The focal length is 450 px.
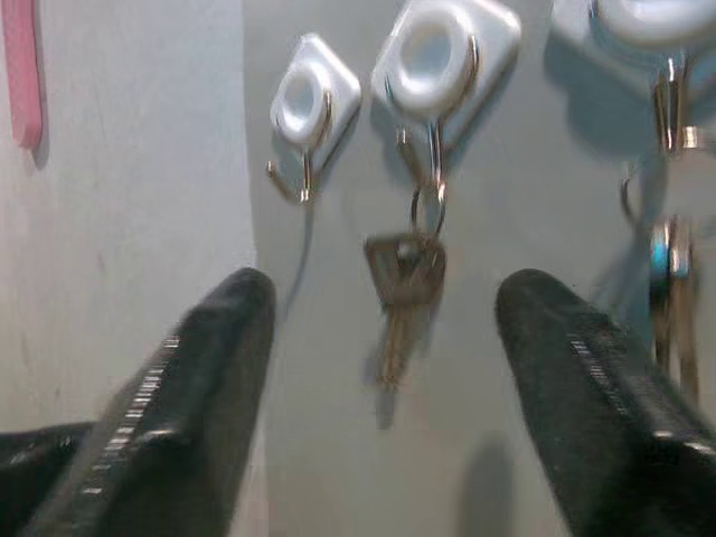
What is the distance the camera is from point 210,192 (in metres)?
0.26

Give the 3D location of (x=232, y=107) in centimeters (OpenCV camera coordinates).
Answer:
(-6.6, -8.4, 24.1)

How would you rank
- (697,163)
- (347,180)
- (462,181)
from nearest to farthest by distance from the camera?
(697,163)
(462,181)
(347,180)

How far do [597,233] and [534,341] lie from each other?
0.163 feet

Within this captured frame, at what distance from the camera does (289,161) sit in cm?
20.6

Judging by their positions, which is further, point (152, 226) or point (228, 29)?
point (152, 226)

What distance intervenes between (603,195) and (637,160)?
0.035 ft

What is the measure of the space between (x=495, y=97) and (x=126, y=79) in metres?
0.30

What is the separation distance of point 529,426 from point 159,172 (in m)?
0.29

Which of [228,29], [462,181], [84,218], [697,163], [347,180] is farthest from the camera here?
[84,218]

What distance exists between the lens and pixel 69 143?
0.44 meters

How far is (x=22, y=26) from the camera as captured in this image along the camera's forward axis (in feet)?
1.41

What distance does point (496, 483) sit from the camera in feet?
0.45

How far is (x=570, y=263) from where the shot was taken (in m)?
0.12

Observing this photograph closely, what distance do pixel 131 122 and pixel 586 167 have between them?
326mm

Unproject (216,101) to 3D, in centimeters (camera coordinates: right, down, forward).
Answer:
(-7.8, -9.2, 25.3)

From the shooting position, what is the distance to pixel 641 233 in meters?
0.11

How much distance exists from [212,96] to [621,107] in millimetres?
215

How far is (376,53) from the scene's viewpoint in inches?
6.36

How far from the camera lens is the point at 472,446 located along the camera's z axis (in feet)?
0.47

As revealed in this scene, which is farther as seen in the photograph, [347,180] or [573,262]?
[347,180]

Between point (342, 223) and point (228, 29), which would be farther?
point (228, 29)

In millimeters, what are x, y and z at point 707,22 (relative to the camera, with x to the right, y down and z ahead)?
(74, -51, 96)
